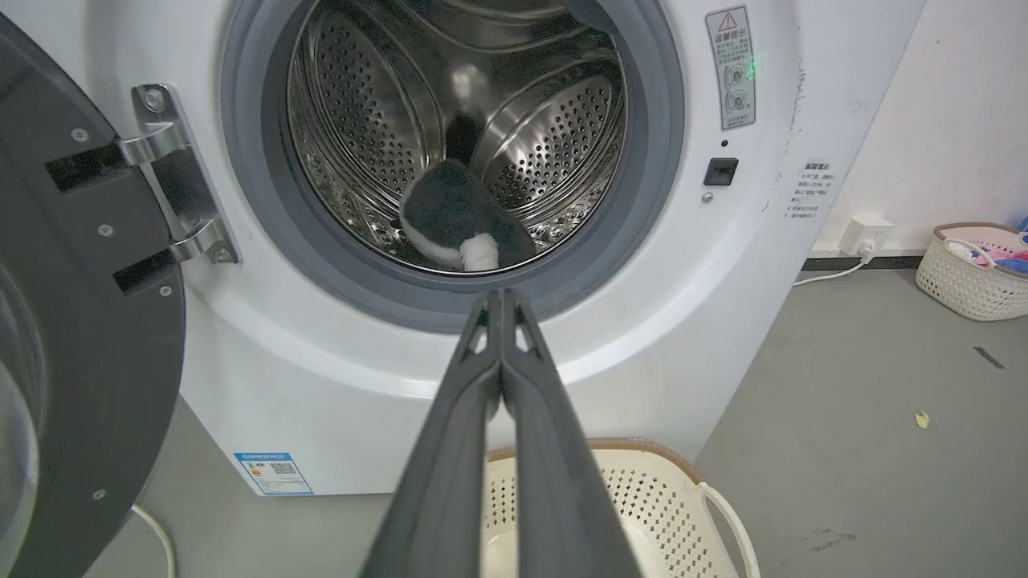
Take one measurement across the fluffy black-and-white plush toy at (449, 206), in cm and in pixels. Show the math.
Actual size ≈ 13.0 cm
Opposite edges: (402, 228), (487, 189)
Apparent size = √((487 − 402)² + (228 − 189)²) = 94 px
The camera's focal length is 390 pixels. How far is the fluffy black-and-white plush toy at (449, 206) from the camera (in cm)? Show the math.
Distance = focal length × actual size / apparent size = 390 × 13.0 / 94 = 53.9 cm
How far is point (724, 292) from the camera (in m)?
0.351
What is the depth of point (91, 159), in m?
0.226
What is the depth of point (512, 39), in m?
0.578
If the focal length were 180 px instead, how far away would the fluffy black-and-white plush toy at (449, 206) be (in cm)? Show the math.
Distance = focal length × actual size / apparent size = 180 × 13.0 / 94 = 24.9 cm
